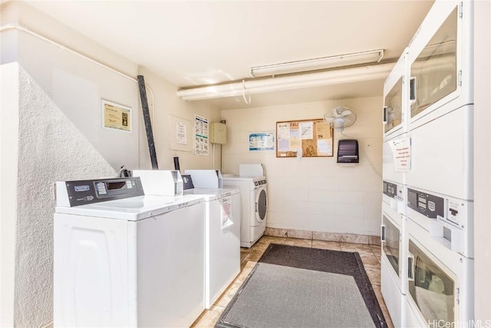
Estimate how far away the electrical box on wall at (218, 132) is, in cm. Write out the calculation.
Opposite edges: (218, 122), (218, 144)
True span ~ 37.0 cm
Span in the image = 144 - 122 = 22 px
Focal length ~ 220 px
Depth = focal length * true span / span in the image = 220 * 37.0 / 22 = 370.0 cm
